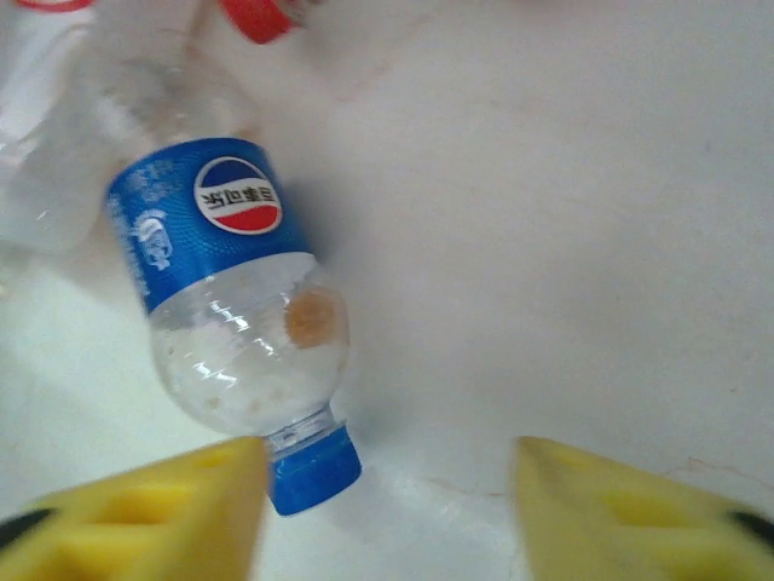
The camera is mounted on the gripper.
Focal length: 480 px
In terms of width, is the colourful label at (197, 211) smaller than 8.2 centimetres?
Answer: Yes
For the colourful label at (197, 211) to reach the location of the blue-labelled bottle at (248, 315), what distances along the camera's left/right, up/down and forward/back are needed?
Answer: Right by 1.5 centimetres, then down by 3.0 centimetres, then back by 0.0 centimetres
